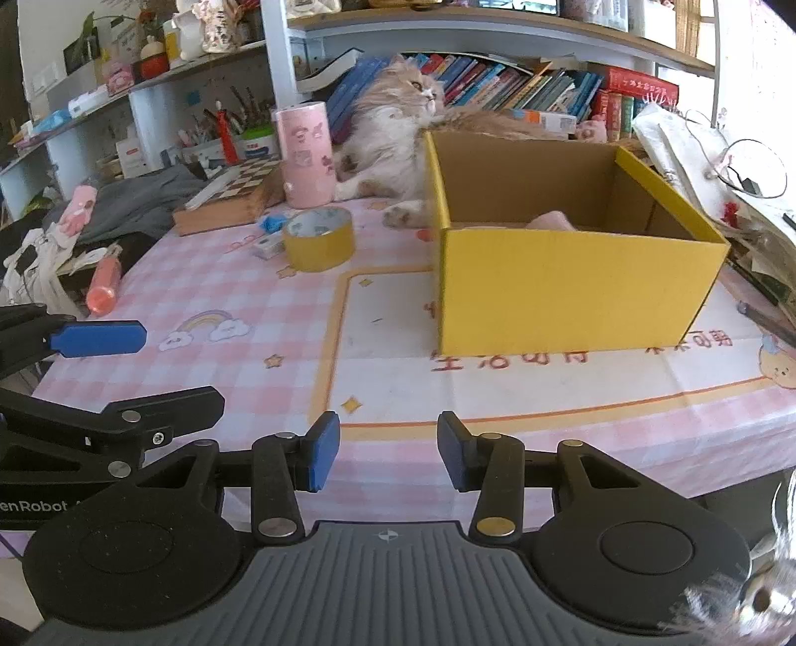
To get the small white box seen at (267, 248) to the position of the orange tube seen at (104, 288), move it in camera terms 8 inches to the left, 2 inches down and 2 inches back.
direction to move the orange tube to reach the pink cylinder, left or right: right
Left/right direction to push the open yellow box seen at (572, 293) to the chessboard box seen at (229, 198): left.
